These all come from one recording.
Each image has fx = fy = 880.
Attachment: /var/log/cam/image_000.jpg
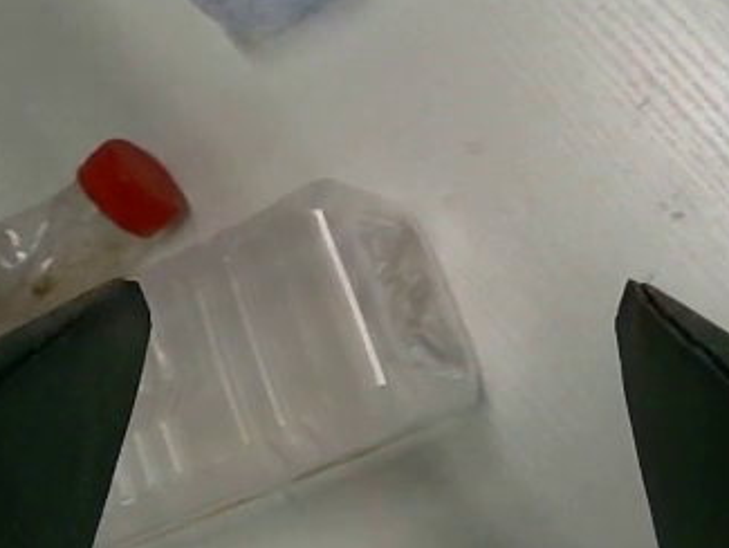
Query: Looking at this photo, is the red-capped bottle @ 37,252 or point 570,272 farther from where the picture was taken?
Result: The red-capped bottle @ 37,252 is deeper.
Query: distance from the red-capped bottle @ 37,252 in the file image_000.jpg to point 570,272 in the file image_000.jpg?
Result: Just about 20.9 centimeters.
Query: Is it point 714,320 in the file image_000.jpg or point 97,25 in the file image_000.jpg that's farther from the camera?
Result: I think point 97,25 in the file image_000.jpg.
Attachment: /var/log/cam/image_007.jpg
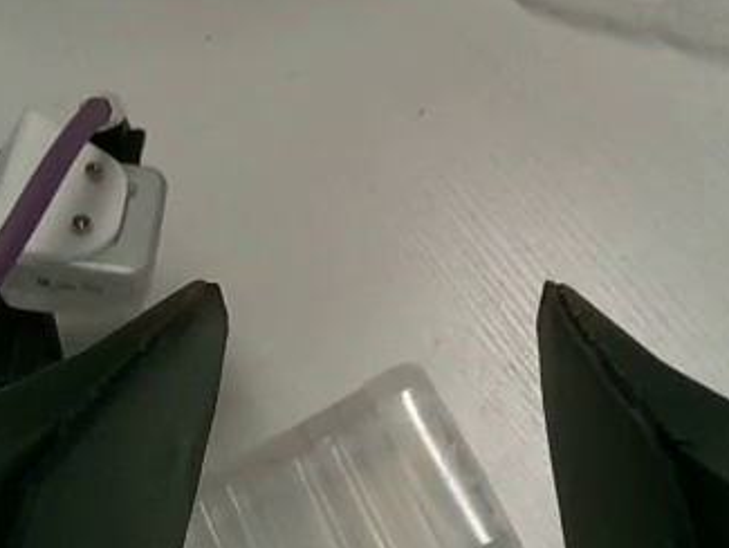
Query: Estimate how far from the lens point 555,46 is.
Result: The depth is 41.6 centimeters.
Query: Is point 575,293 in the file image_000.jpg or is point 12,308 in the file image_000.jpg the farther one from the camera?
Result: It's point 12,308 in the file image_000.jpg.
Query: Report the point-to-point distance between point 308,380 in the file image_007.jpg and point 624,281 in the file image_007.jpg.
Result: It's about 14.3 centimeters.
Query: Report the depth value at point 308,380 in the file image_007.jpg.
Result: Somewhere near 38.6 centimeters.
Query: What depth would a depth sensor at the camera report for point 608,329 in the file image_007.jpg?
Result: I'd say 11.9 centimeters.
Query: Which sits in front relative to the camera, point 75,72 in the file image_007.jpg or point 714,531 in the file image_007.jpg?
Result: Point 714,531 in the file image_007.jpg is nearer.
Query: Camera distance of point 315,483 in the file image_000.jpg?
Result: Approximately 34.2 centimeters.
